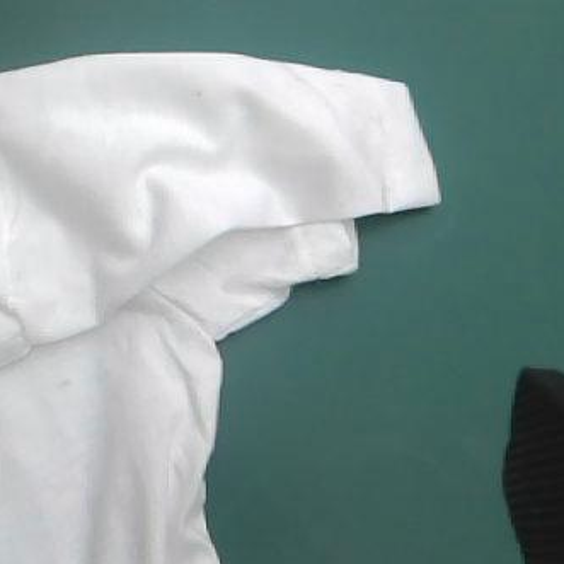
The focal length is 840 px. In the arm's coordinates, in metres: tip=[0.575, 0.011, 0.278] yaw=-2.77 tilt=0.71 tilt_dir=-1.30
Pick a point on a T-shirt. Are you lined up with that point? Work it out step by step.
T-shirt: pixel (70, 224)
Where the gripper would land, going straight down: (193, 467)
Offset right in the image: about -0.049 m
Offset up in the image: about 0.084 m
Image right, in the arm's axes = (cos(yaw), sin(yaw)) = (cos(-2.77), sin(-2.77)) = (-0.932, -0.363)
Image up, in the arm's axes = (-sin(yaw), cos(yaw)) = (0.363, -0.932)
Move = offset right * image right + offset up * image up = -0.049 * (-0.932, -0.363) + 0.084 * (0.363, -0.932) = (0.076, -0.061) m
Goal = tip + move = (0.575, 0.011) + (0.076, -0.061) = (0.651, -0.050) m
Length of the move = sqrt(0.076^2 + (-0.061)^2) = 0.097 m
Lined up (within 0.02 m)? 0.097 >= 0.02, so no
